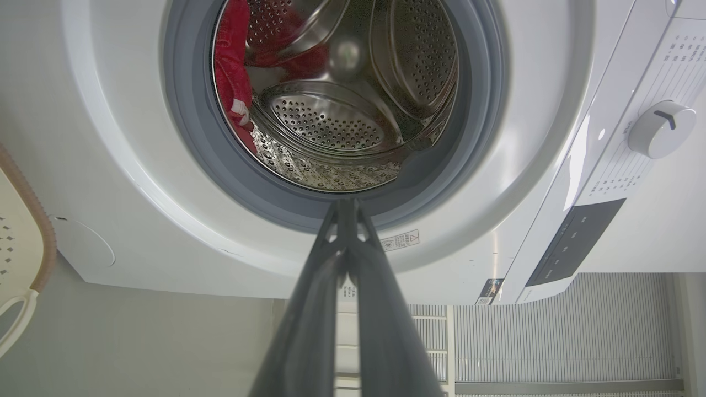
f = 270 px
Is the surface at (47, 92) less than 10 cm from the camera? Answer: Nope
Please report the distance between the lens and the surface at (116, 15). Use cm. Answer: 24.3 cm
is the surface at (545, 32) nearer to camera compared to the surface at (260, 22) Answer: Yep
What is the distance between the camera and the surface at (265, 28)? Use cm. Answer: 58.6 cm
Camera-to-surface at (519, 45) range? Use cm. Answer: 24.1 cm
How far away from the viewer does the surface at (110, 229) sit? Use cm. Answer: 37.9 cm
Could you tell me how far apart the surface at (519, 45) and the surface at (260, 22) really are? Use cm. Answer: 53.9 cm
